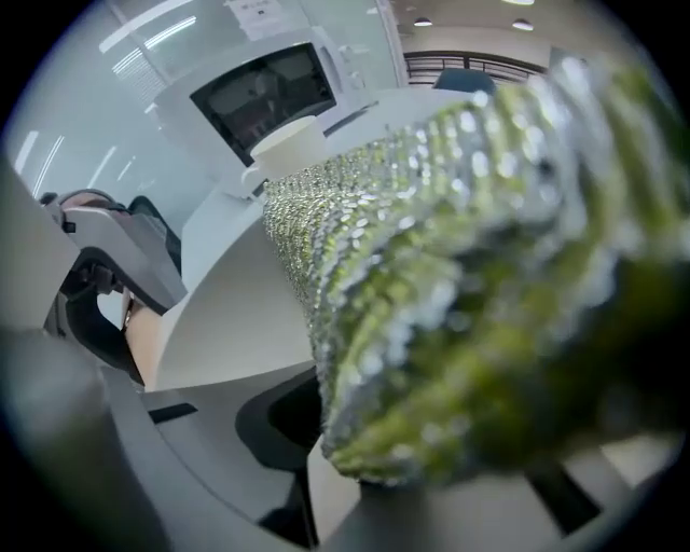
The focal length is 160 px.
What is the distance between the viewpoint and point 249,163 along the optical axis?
0.229 m

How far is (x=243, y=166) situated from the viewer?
0.220 metres

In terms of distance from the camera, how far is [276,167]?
0.149 metres
